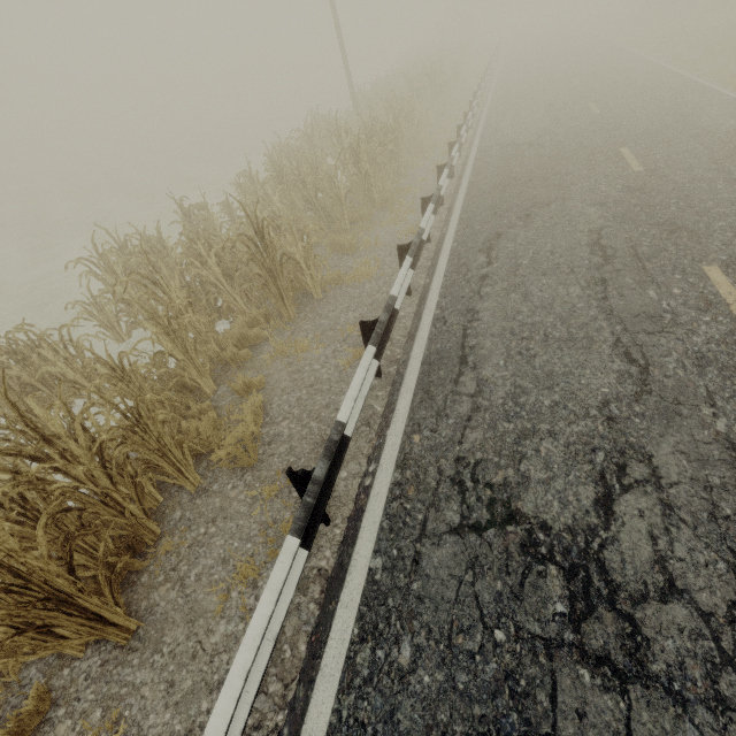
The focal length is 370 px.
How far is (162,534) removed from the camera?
12.4 ft

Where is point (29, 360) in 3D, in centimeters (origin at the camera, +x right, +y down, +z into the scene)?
(-503, -11, 547)

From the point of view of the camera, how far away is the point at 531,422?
3.70 meters

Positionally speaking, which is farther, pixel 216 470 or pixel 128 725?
pixel 216 470

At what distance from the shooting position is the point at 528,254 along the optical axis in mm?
6125

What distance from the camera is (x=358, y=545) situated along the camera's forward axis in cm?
319

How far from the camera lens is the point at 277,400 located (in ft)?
16.3

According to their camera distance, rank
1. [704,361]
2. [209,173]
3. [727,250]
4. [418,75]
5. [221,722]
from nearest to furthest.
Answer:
[221,722] → [704,361] → [727,250] → [418,75] → [209,173]

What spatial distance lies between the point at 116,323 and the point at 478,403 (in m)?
6.98

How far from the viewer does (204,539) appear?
3.66 m

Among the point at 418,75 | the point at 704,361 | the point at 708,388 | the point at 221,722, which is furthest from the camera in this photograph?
the point at 418,75

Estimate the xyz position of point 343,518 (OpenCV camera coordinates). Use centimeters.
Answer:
(-24, 144, 353)

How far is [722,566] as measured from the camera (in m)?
2.52

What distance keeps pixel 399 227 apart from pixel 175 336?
5.76 m

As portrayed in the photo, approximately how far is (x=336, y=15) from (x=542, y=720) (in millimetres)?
23604

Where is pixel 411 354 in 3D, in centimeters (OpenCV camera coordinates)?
(58, -18, 493)

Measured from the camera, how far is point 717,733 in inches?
78.4

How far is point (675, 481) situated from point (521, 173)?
8448mm

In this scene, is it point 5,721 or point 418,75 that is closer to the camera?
point 5,721

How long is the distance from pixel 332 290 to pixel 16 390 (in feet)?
17.6

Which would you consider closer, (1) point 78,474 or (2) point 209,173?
(1) point 78,474
